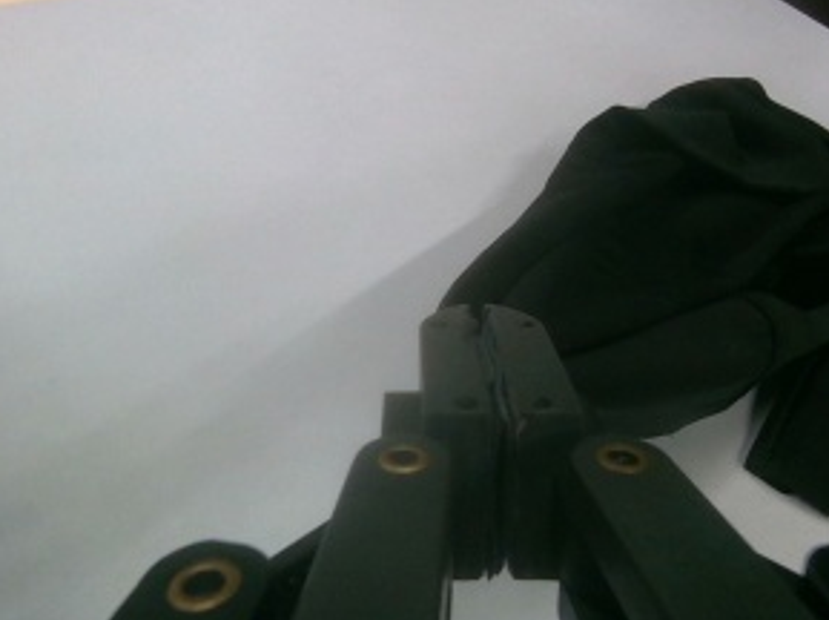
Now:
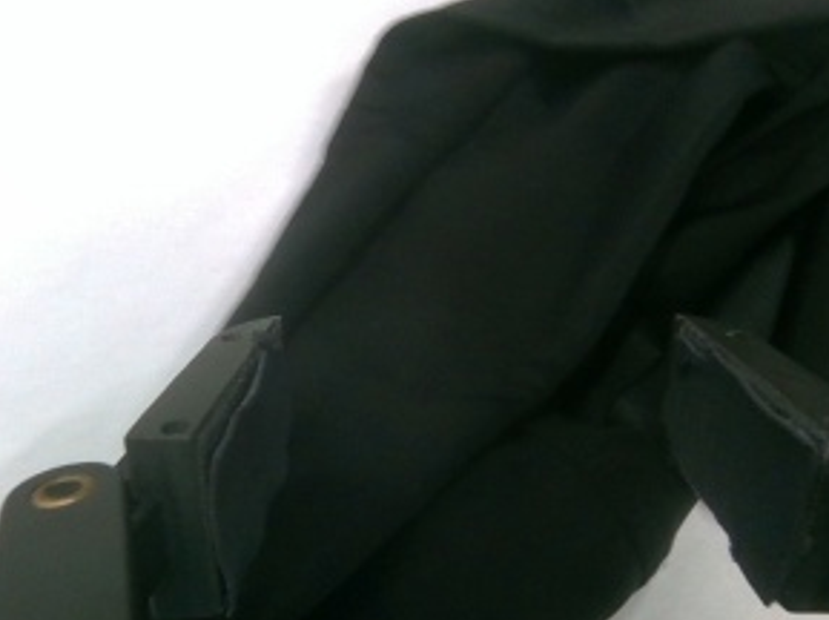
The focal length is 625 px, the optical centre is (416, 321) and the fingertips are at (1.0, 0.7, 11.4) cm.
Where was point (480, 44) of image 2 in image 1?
[659, 144]
